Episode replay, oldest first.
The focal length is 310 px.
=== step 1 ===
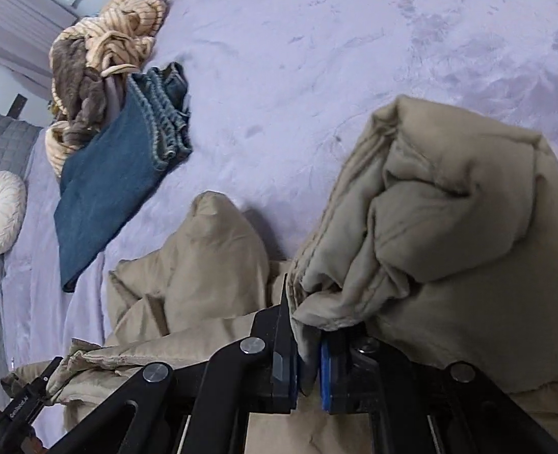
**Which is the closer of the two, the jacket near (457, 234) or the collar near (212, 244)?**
the jacket

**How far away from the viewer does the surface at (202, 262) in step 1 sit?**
~20.9 cm

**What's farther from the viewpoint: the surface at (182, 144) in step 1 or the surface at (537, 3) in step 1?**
the surface at (182, 144) in step 1

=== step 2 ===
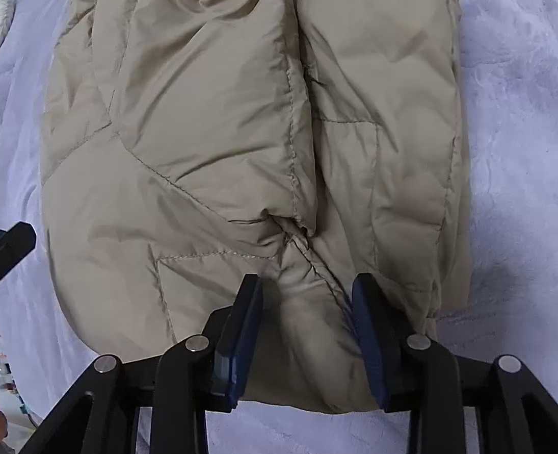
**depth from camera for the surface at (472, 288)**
~12.1 cm

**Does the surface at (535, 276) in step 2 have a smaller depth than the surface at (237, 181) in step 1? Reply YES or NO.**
YES

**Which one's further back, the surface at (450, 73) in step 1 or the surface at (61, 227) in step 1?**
the surface at (61, 227) in step 1

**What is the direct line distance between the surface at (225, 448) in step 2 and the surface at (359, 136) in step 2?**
~26.6 cm

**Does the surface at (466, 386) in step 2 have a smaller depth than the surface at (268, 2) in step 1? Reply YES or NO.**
YES

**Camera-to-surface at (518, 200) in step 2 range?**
~11.5 cm

